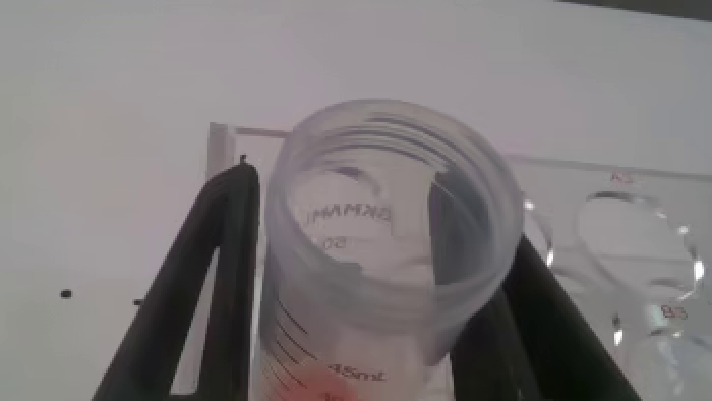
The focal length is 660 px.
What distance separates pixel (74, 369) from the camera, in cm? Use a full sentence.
Pixel (74, 369) is at a depth of 16.5 cm.

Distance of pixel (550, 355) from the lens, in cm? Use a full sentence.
Relative to the camera, pixel (550, 355) sits at a depth of 9.0 cm.

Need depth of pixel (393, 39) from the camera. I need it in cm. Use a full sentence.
Relative to the camera, pixel (393, 39) sits at a depth of 27.7 cm.

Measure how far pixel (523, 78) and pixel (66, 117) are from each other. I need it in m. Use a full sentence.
The 3D distance between pixel (523, 78) and pixel (66, 117) comes to 0.182 m.

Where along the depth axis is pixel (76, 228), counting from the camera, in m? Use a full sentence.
The range from the camera to pixel (76, 228) is 0.189 m.

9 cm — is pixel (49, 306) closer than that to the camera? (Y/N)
N

